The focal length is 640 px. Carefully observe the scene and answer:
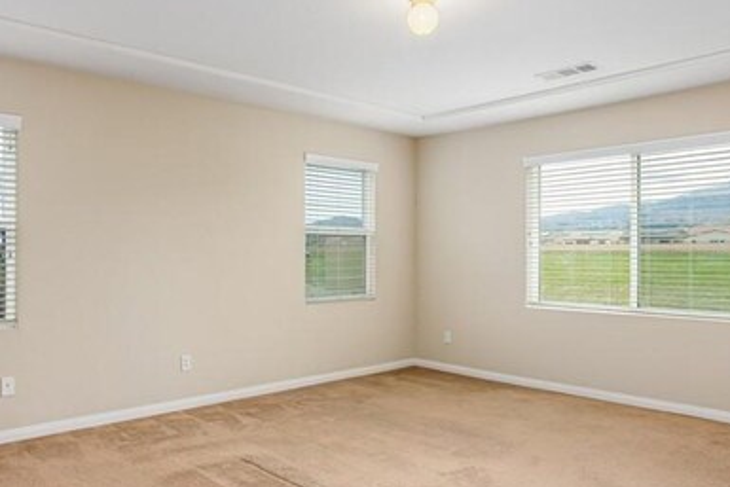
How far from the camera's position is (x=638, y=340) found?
5.20 meters

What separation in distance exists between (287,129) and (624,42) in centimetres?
290

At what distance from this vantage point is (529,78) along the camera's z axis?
4739mm

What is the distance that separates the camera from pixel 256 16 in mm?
3505

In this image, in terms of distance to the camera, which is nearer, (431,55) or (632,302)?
(431,55)

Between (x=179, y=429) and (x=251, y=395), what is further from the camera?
(x=251, y=395)

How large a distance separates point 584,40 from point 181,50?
2489 mm

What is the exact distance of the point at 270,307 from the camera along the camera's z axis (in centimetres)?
557

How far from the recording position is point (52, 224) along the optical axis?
427 centimetres

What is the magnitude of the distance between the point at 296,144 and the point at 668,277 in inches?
130

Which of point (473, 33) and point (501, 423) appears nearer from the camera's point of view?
point (473, 33)

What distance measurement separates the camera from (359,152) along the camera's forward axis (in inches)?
250

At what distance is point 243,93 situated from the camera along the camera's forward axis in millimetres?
5046

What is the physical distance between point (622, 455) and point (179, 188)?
3.64 m

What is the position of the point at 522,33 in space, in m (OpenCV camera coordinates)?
(0.91, -1.22, 3.79)

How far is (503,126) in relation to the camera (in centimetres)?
617

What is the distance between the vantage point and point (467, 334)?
6.41 meters

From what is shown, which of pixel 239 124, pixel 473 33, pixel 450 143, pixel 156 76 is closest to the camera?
pixel 473 33

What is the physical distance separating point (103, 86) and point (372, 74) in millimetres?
1931

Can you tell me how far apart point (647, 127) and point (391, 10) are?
108 inches

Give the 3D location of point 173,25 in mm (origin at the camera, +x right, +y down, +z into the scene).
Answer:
(-1087, -1231, 3629)

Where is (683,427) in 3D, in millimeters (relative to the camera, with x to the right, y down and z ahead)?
(2246, 1302, 4531)

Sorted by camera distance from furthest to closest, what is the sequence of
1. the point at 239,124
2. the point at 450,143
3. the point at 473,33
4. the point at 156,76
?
1. the point at 450,143
2. the point at 239,124
3. the point at 156,76
4. the point at 473,33
